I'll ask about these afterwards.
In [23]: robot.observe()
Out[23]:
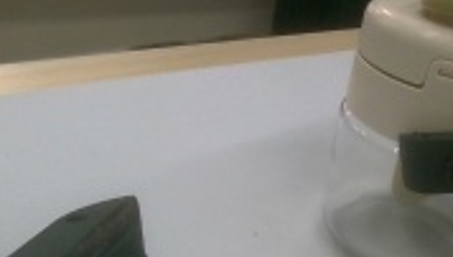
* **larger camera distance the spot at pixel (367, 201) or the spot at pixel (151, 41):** spot at pixel (151, 41)
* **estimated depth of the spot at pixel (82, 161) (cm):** 31.9
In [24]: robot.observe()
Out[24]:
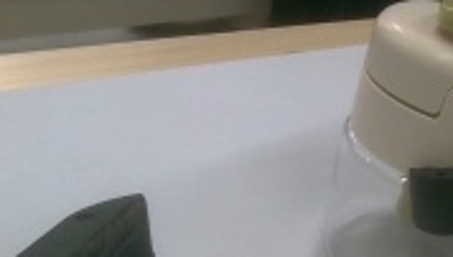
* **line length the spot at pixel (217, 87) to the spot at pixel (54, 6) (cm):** 121.0
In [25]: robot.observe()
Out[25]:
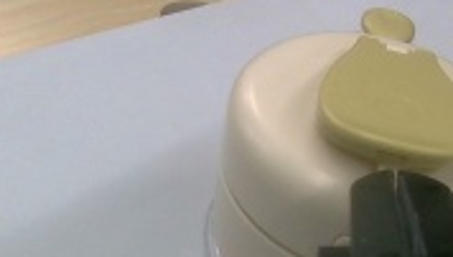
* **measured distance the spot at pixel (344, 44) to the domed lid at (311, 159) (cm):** 6.5
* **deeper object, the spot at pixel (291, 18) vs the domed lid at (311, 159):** spot at pixel (291, 18)
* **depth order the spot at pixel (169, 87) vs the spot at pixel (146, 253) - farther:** spot at pixel (169, 87)
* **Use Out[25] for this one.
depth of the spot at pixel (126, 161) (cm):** 28.2
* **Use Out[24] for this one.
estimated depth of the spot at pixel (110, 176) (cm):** 29.6
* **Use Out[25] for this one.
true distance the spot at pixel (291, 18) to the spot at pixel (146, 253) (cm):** 23.3
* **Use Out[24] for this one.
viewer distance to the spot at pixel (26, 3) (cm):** 146.9
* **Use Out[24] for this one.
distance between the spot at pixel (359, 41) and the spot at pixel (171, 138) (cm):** 31.1
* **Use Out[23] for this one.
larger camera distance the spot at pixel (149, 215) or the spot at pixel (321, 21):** spot at pixel (321, 21)
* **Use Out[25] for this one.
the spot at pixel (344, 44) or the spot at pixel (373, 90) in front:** spot at pixel (373, 90)
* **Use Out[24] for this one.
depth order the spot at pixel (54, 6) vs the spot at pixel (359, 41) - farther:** spot at pixel (54, 6)
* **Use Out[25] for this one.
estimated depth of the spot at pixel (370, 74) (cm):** 11.7
